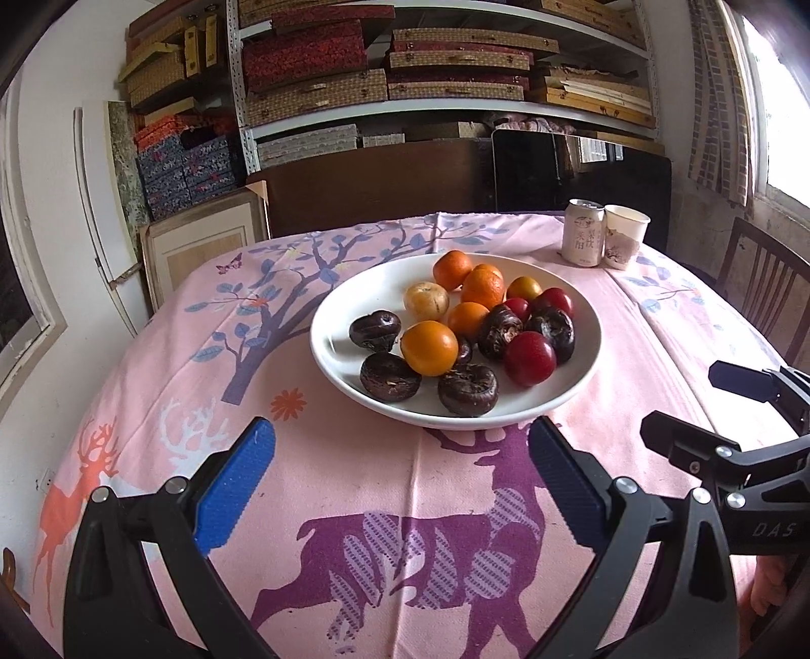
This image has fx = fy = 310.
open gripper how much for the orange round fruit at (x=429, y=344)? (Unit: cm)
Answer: 3.6cm
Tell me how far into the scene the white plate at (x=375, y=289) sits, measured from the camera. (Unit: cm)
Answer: 33.9cm
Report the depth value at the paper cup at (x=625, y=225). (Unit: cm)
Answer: 32.8cm
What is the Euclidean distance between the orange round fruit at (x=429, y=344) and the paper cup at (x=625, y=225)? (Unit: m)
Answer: 0.356m
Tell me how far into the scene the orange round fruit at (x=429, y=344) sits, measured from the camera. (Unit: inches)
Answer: 7.8in
